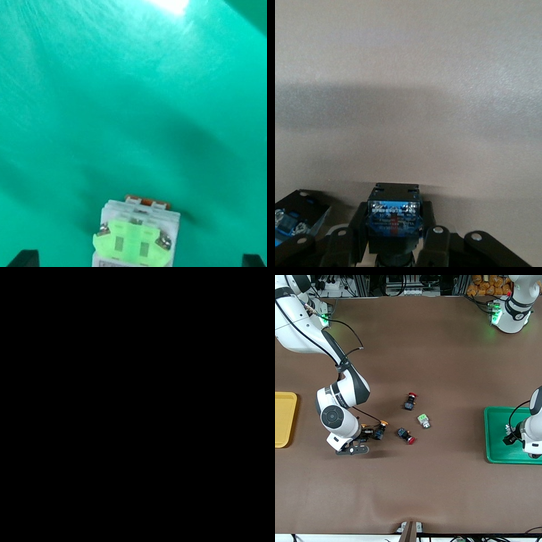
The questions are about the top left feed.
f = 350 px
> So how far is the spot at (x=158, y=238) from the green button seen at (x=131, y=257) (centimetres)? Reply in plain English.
distance from the spot at (x=158, y=238) to the green button seen at (x=131, y=257) is roughly 1.6 cm
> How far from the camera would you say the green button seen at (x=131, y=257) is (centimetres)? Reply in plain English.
The image puts the green button seen at (x=131, y=257) at a depth of 16.1 cm.
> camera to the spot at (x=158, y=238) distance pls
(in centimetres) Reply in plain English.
The z-distance from the camera to the spot at (x=158, y=238) is 15.7 cm.
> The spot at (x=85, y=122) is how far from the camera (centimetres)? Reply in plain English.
Along the camera's viewing axis, the spot at (x=85, y=122) is 18.1 cm out.
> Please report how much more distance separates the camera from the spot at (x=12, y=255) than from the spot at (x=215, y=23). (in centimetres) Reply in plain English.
The depth gap between the spot at (x=215, y=23) and the farther spot at (x=12, y=255) is 5.8 cm.
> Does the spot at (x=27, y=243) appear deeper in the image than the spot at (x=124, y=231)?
yep
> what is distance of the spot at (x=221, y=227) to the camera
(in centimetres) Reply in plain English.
The camera sees the spot at (x=221, y=227) at a depth of 17.8 cm.
